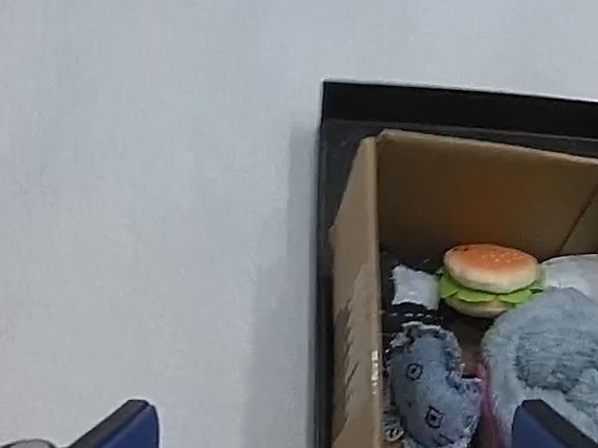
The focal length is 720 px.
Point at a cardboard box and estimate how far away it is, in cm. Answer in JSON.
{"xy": [418, 194], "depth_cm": 34.4}
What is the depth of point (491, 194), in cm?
34.4
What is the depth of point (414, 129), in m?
0.457
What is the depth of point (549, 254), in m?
0.376
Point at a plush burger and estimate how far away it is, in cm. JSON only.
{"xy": [481, 280], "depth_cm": 33.2}
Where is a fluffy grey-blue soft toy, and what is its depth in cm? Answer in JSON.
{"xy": [566, 353], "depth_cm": 29.2}
